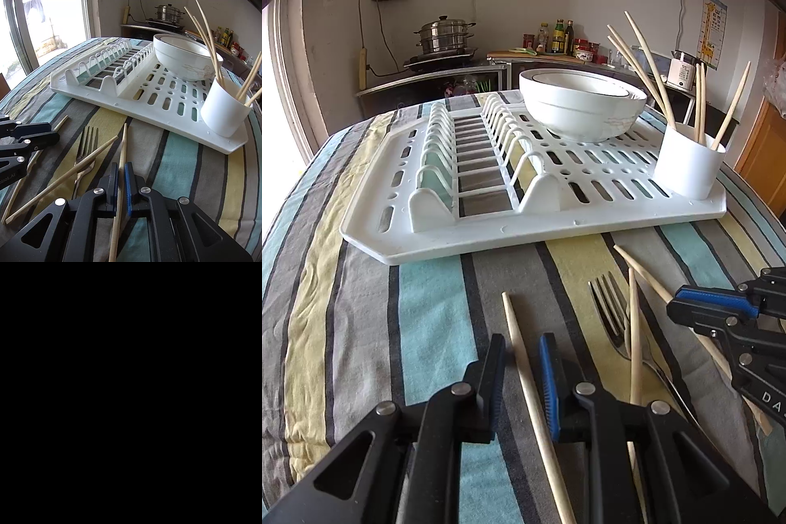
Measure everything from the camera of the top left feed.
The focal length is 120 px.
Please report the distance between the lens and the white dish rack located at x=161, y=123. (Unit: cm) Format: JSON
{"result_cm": 14.6}
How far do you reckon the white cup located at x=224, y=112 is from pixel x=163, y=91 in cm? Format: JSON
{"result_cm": 10.6}
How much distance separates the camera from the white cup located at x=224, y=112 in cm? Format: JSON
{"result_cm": 12.1}
